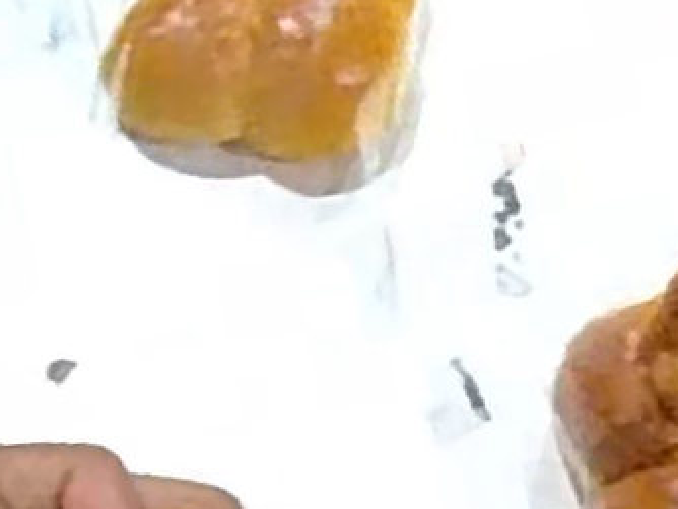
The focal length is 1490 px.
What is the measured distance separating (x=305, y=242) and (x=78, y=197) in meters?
0.084

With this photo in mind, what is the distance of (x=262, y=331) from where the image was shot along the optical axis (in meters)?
0.507

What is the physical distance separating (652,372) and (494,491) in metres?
0.070

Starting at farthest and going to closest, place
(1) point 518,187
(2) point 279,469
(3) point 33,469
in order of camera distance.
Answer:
(1) point 518,187
(2) point 279,469
(3) point 33,469

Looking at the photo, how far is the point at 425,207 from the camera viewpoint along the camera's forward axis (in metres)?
0.525

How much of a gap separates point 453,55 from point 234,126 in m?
0.089

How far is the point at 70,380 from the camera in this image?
1.633ft

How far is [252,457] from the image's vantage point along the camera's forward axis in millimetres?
477

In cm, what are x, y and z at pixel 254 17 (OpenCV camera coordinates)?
(-3.0, -8.3, 51.7)

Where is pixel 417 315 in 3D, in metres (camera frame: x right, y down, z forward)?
(0.027, 0.020, 0.506)

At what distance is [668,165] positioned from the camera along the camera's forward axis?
0.524 meters

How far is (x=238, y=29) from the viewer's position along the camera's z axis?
516mm

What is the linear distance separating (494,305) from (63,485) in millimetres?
275

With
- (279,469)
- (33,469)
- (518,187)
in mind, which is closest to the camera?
(33,469)

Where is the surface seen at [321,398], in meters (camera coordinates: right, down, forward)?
(-0.006, 0.047, 0.490)

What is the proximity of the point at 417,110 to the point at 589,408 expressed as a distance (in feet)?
0.463

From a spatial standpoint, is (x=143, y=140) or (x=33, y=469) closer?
(x=33, y=469)

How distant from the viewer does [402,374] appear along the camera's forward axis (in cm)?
49.5

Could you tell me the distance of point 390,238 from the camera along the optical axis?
52.2cm

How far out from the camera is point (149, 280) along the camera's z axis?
1.704 feet

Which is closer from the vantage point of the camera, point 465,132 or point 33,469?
point 33,469

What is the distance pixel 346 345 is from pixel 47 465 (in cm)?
25.4
